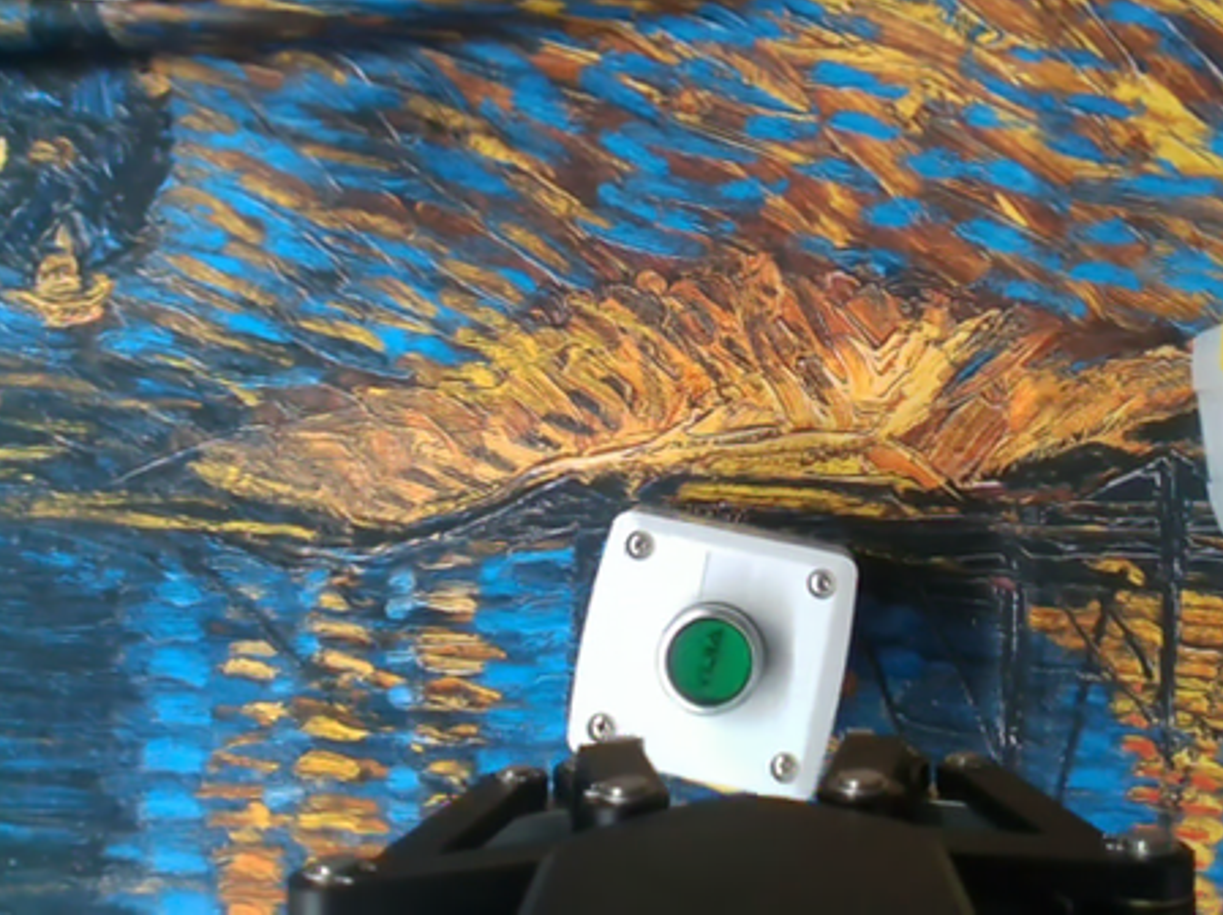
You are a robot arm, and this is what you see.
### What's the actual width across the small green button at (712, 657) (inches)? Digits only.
0.9

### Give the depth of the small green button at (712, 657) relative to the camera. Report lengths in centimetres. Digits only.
33.2

